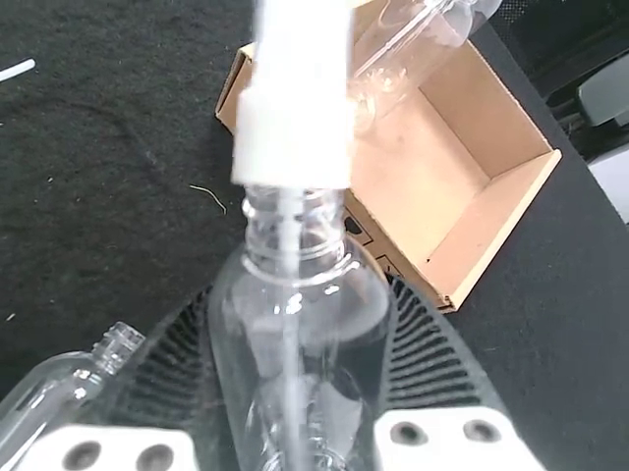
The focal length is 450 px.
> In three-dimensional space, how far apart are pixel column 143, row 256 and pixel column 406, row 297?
13.8 centimeters
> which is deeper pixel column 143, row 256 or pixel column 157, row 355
Pixel column 143, row 256
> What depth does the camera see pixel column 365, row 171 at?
28.9 centimeters
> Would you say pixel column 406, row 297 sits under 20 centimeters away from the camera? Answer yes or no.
Yes
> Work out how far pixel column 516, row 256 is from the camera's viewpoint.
32.5 centimeters
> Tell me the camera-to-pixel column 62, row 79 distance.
21.9 centimeters
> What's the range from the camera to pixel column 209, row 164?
23.9 centimeters
